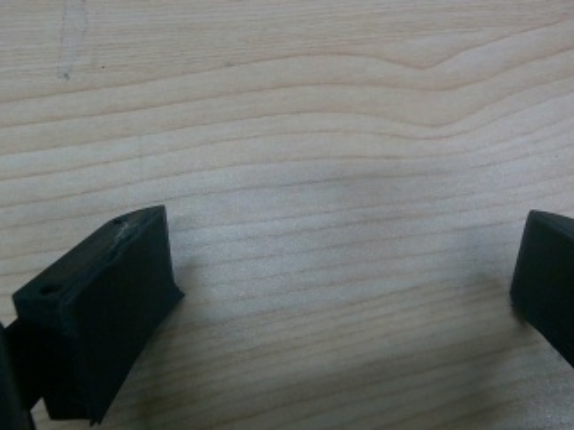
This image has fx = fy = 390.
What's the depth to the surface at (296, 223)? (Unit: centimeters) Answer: 10.8 centimeters
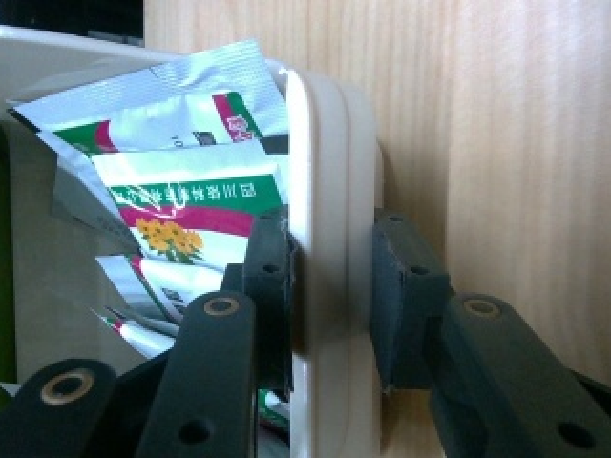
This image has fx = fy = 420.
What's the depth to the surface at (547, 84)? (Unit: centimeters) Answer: 10.3 centimeters
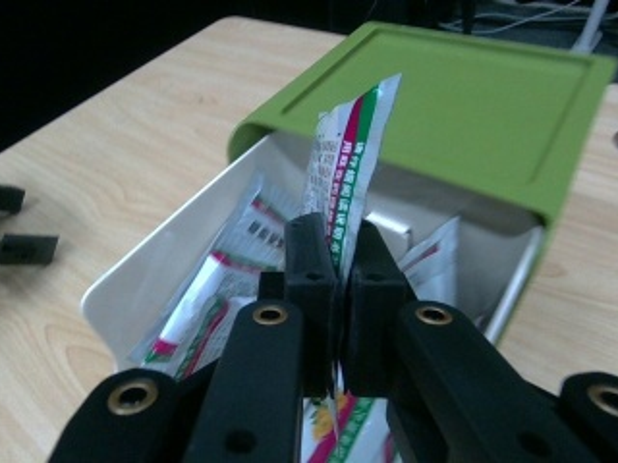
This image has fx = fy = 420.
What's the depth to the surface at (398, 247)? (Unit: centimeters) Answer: 21.7 centimeters
